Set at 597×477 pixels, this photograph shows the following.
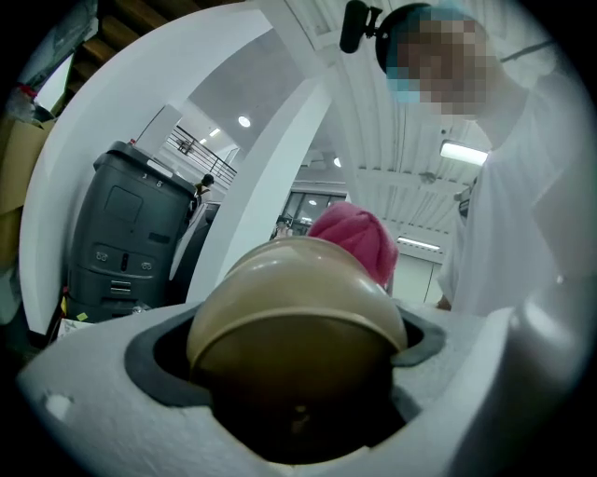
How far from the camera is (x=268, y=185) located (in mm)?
632

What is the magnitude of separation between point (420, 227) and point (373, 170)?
7.365ft

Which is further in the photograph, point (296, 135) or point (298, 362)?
point (296, 135)

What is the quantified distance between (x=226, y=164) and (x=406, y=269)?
788.9cm

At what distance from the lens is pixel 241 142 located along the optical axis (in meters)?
4.516

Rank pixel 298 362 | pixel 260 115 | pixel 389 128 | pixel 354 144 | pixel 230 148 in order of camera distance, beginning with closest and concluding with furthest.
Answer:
pixel 298 362, pixel 389 128, pixel 354 144, pixel 260 115, pixel 230 148

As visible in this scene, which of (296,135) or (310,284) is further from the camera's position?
(296,135)

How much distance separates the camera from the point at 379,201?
9.029ft

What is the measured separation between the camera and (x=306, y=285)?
8.8cm

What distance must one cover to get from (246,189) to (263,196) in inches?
3.26

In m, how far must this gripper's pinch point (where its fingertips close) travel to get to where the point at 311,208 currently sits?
6.441

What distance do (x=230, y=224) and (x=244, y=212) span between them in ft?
0.284

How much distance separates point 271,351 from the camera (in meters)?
0.071

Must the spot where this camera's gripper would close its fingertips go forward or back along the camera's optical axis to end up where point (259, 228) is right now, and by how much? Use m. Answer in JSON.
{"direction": "forward", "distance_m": 0.543}

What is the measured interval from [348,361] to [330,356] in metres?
0.014

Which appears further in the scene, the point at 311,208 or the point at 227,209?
the point at 311,208

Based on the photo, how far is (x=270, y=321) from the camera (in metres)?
0.074

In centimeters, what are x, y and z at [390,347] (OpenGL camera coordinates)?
(6.3, -7.6, -7.2)

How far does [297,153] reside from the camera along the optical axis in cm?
73.5

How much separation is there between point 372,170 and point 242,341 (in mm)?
2579

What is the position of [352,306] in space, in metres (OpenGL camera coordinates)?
(0.033, -0.043, -0.079)

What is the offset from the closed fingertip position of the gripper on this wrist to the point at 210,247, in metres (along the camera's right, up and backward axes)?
(-0.430, 0.004, -0.501)

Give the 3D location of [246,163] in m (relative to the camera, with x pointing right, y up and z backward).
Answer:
(-0.283, 0.403, -0.695)

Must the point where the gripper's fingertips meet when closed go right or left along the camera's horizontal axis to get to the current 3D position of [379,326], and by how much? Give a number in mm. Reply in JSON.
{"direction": "right", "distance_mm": 44}

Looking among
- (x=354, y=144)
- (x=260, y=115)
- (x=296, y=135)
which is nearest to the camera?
(x=296, y=135)

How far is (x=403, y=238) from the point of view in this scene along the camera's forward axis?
3721 millimetres

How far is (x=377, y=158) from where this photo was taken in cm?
176.2
